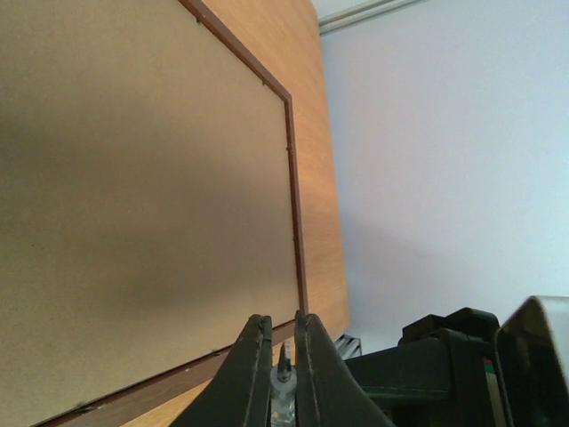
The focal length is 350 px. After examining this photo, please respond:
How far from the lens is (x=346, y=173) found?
0.78m

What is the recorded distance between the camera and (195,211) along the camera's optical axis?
0.30m

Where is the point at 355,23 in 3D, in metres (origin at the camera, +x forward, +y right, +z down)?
(0.801, 0.170, -0.434)

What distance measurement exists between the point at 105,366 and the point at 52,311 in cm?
4.8

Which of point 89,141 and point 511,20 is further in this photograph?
point 511,20

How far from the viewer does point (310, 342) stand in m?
0.08

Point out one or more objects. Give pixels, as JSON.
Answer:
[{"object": "screwdriver", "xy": [283, 378]}]

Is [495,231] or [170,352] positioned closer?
[170,352]

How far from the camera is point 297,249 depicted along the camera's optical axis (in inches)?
19.41

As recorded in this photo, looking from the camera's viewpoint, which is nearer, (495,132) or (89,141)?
(89,141)

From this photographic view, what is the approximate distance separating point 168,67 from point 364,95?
0.58 metres

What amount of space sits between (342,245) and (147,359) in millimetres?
568

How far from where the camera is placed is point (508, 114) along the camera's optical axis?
2.152 feet

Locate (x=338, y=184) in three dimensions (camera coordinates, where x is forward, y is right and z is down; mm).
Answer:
(781, 127, -59)

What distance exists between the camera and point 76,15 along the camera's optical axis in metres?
0.22

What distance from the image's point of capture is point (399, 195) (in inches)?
28.56

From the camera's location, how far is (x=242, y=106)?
0.40 metres

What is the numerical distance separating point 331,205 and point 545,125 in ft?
1.36
